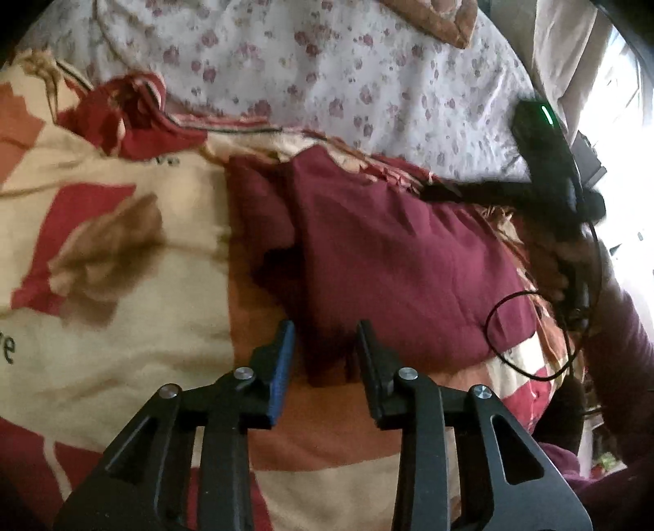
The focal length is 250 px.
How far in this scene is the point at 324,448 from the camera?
11.7 centimetres

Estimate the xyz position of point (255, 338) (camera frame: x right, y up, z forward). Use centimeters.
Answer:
(-4.0, -4.1, 13.9)

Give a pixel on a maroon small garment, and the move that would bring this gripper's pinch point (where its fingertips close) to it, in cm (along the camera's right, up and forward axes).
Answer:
(393, 262), offset (5.5, 3.9, 6.4)

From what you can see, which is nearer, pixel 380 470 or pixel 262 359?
pixel 262 359

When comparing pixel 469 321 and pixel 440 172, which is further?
pixel 440 172

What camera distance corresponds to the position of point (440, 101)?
394mm

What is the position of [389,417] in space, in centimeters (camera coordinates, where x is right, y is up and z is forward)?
(2.0, -4.5, 6.4)

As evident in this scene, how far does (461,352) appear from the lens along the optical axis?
18.6 cm

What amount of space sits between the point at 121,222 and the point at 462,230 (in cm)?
40.4

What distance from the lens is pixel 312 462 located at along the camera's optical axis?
0.11m

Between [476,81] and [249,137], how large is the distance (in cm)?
54.1

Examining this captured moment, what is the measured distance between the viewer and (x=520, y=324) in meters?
0.25

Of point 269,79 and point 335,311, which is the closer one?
point 335,311

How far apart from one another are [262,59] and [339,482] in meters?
0.45

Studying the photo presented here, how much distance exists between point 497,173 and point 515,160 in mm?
137

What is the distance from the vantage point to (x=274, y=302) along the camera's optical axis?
160 mm

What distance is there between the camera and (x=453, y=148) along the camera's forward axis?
1.498ft

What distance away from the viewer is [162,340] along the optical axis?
0.359 ft
